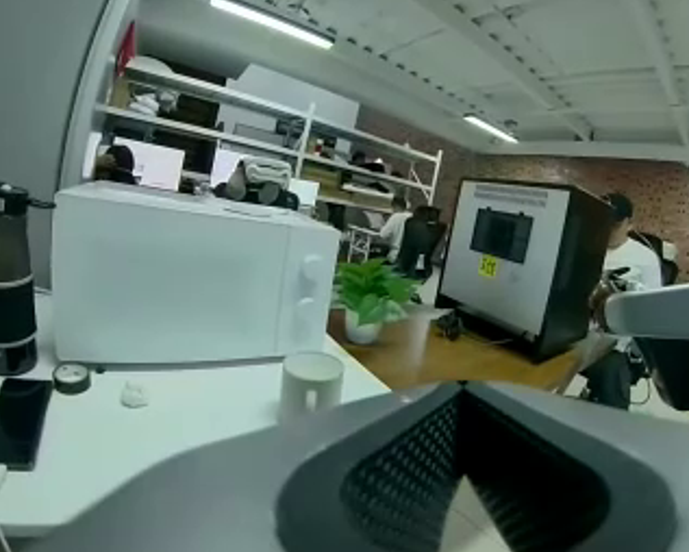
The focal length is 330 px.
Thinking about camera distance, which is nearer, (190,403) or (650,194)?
(190,403)

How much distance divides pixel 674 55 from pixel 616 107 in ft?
4.47

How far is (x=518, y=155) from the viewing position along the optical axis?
4572 mm

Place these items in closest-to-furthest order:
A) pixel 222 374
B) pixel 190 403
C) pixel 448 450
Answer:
1. pixel 448 450
2. pixel 190 403
3. pixel 222 374

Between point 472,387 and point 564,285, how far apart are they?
0.80 m

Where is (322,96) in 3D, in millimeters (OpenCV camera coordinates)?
(-414, -2479, 4310)

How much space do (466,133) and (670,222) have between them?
10.717ft

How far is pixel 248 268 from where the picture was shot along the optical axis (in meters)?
0.55

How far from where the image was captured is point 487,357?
798 mm

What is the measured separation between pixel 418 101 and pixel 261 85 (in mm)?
2134

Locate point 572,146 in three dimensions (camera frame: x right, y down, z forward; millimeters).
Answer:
(3249, -1878, 3746)

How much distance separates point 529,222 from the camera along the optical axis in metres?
0.77

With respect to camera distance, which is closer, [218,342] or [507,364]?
[218,342]

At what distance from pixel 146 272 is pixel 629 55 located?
3.59 meters

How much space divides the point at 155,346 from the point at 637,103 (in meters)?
4.44

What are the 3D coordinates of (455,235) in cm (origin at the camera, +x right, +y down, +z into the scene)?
(35.0, -12.7, 100.7)

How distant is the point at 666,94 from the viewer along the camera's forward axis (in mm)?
1817

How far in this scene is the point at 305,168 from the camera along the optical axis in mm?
3422

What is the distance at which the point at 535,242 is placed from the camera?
751 millimetres

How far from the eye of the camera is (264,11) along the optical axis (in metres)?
2.38

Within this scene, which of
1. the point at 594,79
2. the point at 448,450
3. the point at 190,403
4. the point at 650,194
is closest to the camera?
the point at 448,450

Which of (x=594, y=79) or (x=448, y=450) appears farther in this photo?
(x=594, y=79)

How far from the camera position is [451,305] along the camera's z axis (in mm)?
1022
